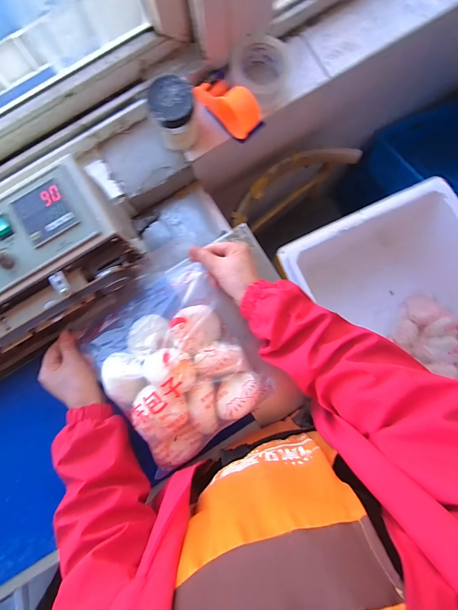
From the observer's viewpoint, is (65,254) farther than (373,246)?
No

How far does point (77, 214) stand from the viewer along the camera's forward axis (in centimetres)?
42.6

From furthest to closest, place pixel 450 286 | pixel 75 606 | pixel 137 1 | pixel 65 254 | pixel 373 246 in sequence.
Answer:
pixel 373 246
pixel 450 286
pixel 137 1
pixel 65 254
pixel 75 606

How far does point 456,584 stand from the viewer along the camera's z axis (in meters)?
0.180

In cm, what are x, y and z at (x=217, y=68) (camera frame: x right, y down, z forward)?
(-2.2, -44.9, 60.2)

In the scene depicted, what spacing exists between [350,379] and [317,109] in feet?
2.063

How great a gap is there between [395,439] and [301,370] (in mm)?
120

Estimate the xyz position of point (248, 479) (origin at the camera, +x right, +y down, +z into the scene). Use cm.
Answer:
(2.0, 17.2, 31.2)

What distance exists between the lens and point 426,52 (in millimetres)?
745

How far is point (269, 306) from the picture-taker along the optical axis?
1.348 feet

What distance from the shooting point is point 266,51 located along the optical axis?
0.600m

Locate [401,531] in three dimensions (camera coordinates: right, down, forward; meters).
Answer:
(0.123, 0.162, 0.227)

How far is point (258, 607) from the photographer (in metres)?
0.197

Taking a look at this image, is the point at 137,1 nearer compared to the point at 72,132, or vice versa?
the point at 137,1

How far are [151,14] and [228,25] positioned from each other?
0.437ft

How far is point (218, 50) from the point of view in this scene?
0.584 m

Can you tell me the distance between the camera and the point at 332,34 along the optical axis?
655 millimetres

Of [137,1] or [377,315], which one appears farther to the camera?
[377,315]

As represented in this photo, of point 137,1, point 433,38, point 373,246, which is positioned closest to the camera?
point 137,1

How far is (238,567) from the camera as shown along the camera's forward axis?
0.223 metres

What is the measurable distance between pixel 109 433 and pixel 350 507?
317 millimetres

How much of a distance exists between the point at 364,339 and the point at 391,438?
0.370ft

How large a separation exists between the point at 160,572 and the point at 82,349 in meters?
0.327
